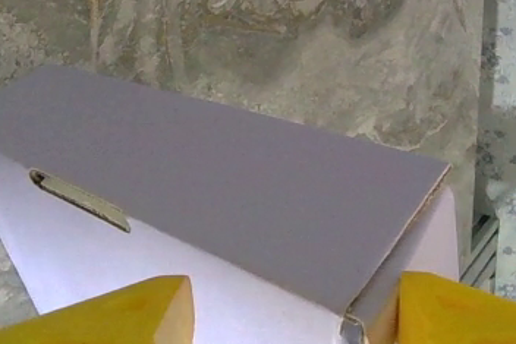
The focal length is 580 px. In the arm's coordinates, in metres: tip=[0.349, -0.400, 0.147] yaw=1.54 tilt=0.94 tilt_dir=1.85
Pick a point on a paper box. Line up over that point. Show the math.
Paper box: pixel (293, 223)
Going straight down, the gripper lands at: (287, 307)
Error right in the image ≈ 0.012 m
Error up in the image ≈ 0.009 m
Image right, in the arm's axes = (cos(yaw), sin(yaw)) = (cos(1.54), sin(1.54)) = (0.031, 1.000)
Image up, in the arm's axes = (-sin(yaw), cos(yaw)) = (-1.000, 0.031)
Move = error right × image right + error up × image up = 0.012 × (0.031, 1.000) + 0.009 × (-1.000, 0.031) = (-0.009, 0.012) m
Goal = tip + move = (0.349, -0.400) + (-0.009, 0.012) = (0.340, -0.388) m
Length of the move = √((-0.009)² + 0.012²) = 0.015 m
Lined up before moving (within 0.02 m)? 0.015 < 0.02, so yes
